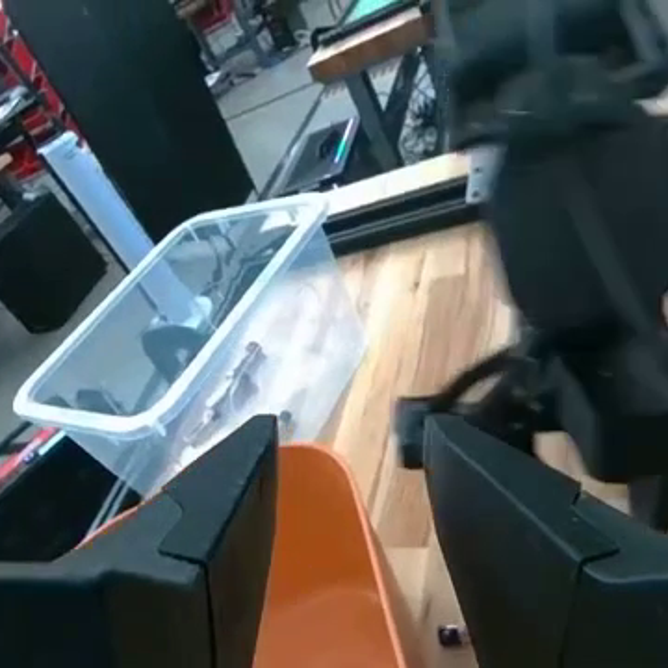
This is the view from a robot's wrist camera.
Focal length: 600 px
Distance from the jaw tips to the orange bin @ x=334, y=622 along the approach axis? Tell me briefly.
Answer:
Something like 193 millimetres.
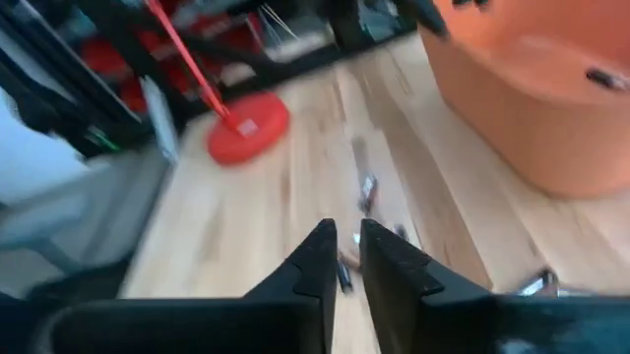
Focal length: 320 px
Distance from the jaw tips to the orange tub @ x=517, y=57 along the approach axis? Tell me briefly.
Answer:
Something like 331 millimetres.
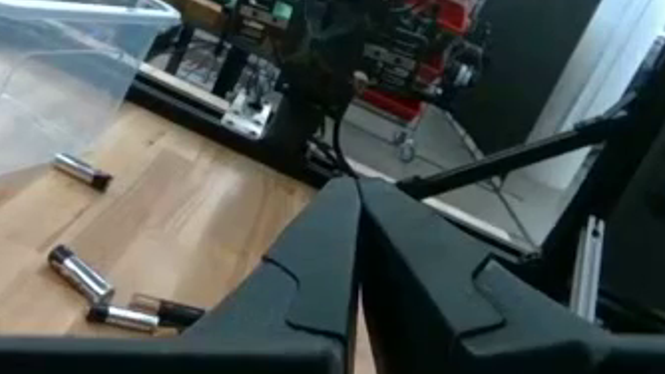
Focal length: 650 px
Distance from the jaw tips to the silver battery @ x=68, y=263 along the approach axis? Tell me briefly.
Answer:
Something like 257 millimetres.
